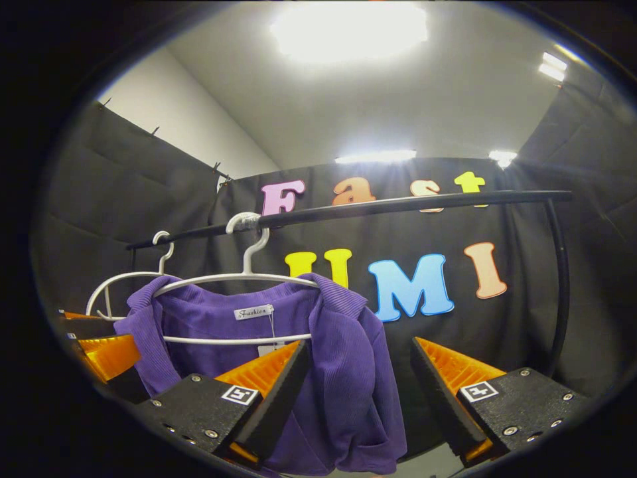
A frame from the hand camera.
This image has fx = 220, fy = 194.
Operator: How far is pixel <474, 170> from where the picture was taken?
Robot: 97.0 centimetres
Operator: which is nearer, pixel <275, 232> or pixel <436, 213>
Robot: pixel <436, 213>
Operator: Pixel <447, 164> vs pixel <383, 353>: is the first one nearer the camera?
Robot: no
Operator: Depth of pixel <238, 247> from the viewer?
Robot: 110.7 centimetres
Operator: Compute the norm of the vector from pixel <447, 164> to pixel <383, 353>.
Robot: 125.2 centimetres
